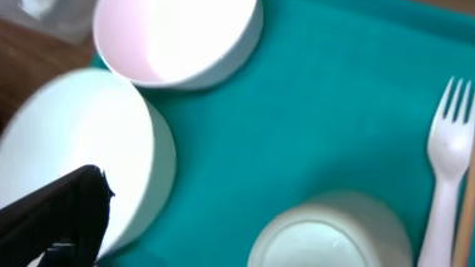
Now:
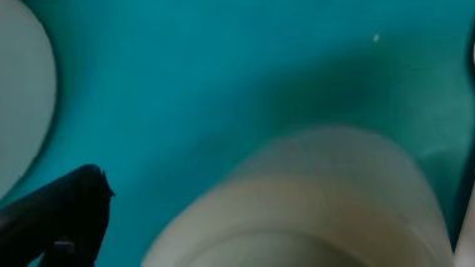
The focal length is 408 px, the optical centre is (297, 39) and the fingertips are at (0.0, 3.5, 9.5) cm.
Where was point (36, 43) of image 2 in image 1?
[166, 132]
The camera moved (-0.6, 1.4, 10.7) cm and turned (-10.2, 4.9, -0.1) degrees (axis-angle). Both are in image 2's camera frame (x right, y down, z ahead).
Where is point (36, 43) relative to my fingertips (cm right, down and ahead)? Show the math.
Match in image 1: (166, 132)
Lens distortion: small
Corrected for the turn = (166, 132) rotated by (10.2, -4.9, 0.1) degrees = (130, 59)
Disparity in x = 130 − 36 = 94 px
Pixels from centre = 130 − 297 = -167 px
Depth = (focal length × move right − pixels from centre × move ahead) / disparity = (408 × (-0.6) − (-167) × 10.7) / 94 = (-244.8 − (-1786.9)) / 94 = 1542.1 / 94 = 16.4 cm
Right of the camera = (x − centre x) × depth / focal length = (36 − 297) × 16.4 / 408 = -10.5 cm
Down from the camera = (y − centre y) × depth / focal length = (43 − 39) × 16.4 / 408 = 0.2 cm
Offset = (right, down, depth) − fingertips = (-10.5, 0.2, 16.4) − (0.0, 3.5, 9.5) = (-10.5, -3.3, 6.9) cm
Is that point where the fingertips would close? no
